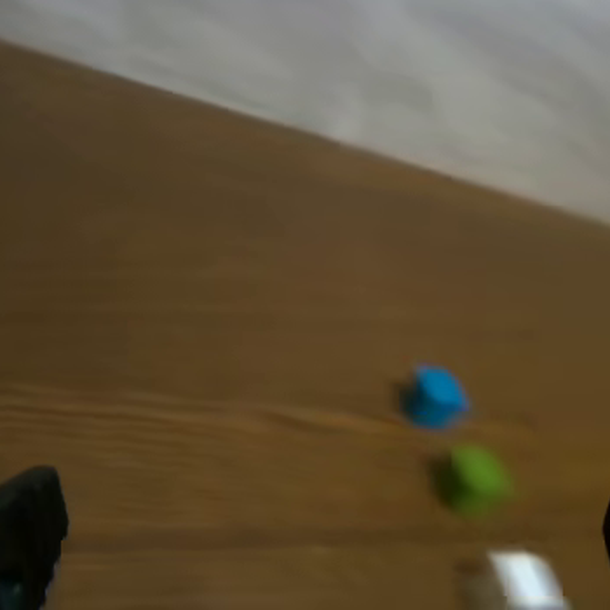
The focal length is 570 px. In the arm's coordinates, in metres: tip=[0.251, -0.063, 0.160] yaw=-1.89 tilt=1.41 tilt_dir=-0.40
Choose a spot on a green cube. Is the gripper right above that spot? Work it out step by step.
Green cube: pixel (474, 480)
Going straight down, the gripper lands: below the image
Error right in the image ≈ 0.142 m
Error up in the image ≈ 0.138 m
Image right, in the arm's axes = (cos(yaw), sin(yaw)) = (cos(-1.89), sin(-1.89)) = (-0.314, -0.949)
Image up, in the arm's axes = (-sin(yaw), cos(yaw)) = (0.949, -0.314)
Move = error right × image right + error up × image up = 0.142 × (-0.314, -0.949) + 0.138 × (0.949, -0.314) = (0.086, -0.178) m
Target = tip + move = (0.251, -0.063) + (0.086, -0.178) = (0.337, -0.241) m
Length of the move = √(0.086² + (-0.178)²) = 0.198 m
Lined up (within 0.02 m)? 0.198 ≥ 0.02, so no
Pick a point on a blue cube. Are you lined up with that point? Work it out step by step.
Blue cube: pixel (433, 396)
Going straight down, the gripper lands: below the image
Error right in the image ≈ 0.121 m
Error up in the image ≈ 0.194 m
Image right, in the arm's axes = (cos(yaw), sin(yaw)) = (cos(-1.89), sin(-1.89)) = (-0.314, -0.949)
Image up, in the arm's axes = (-sin(yaw), cos(yaw)) = (0.949, -0.314)
Move = error right × image right + error up × image up = 0.121 × (-0.314, -0.949) + 0.194 × (0.949, -0.314) = (0.146, -0.176) m
Target = tip + move = (0.251, -0.063) + (0.146, -0.176) = (0.397, -0.239) m
Length of the move = √(0.146² + (-0.176)²) = 0.229 m
Lined up (within 0.02 m)? 0.229 ≥ 0.02, so no
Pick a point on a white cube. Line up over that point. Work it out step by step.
White cube: pixel (528, 581)
Going straight down, the gripper lands: below the image
Error right in the image ≈ 0.167 m
Error up in the image ≈ 0.089 m
Image right, in the arm's axes = (cos(yaw), sin(yaw)) = (cos(-1.89), sin(-1.89)) = (-0.314, -0.949)
Image up, in the arm's axes = (-sin(yaw), cos(yaw)) = (0.949, -0.314)
Move = error right × image right + error up × image up = 0.167 × (-0.314, -0.949) + 0.089 × (0.949, -0.314) = (0.032, -0.186) m
Target = tip + move = (0.251, -0.063) + (0.032, -0.186) = (0.283, -0.249) m
Length of the move = √(0.032² + (-0.186)²) = 0.189 m
Lined up already (within 0.02 m)? 0.189 ≥ 0.02, so no
